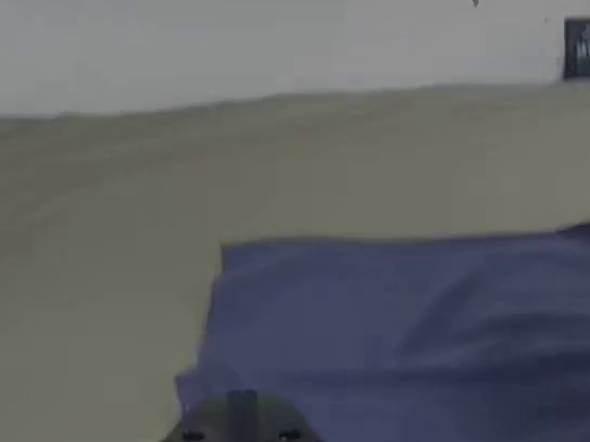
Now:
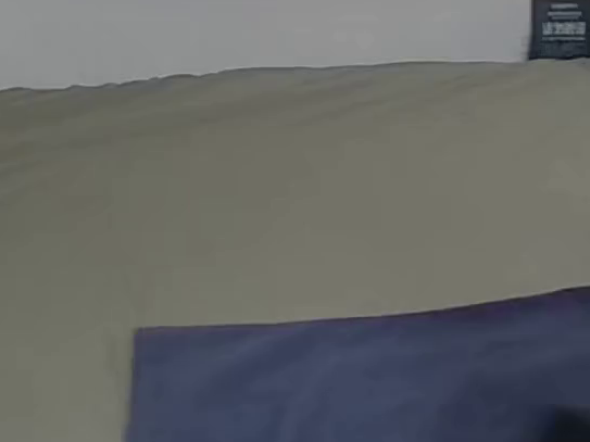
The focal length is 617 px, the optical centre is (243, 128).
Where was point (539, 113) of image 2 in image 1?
[569, 129]
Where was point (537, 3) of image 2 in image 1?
[570, 25]
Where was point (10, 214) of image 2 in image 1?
[66, 226]
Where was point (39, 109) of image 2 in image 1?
[92, 133]
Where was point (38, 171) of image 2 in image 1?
[92, 188]
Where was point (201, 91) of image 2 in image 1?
[245, 115]
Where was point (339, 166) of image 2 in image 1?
[375, 181]
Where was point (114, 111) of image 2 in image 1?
[163, 134]
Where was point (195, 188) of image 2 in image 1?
[239, 202]
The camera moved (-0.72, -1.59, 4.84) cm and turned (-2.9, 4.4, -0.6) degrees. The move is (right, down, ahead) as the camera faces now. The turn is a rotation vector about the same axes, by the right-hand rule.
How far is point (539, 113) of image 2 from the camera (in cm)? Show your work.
Same point in image 1: (569, 129)
Lens distortion: too large to triangulate
Estimated depth ~ 86.1 cm
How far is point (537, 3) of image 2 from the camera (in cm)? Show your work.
Same point in image 1: (570, 25)
Lens distortion: too large to triangulate
Estimated depth ~ 124.1 cm
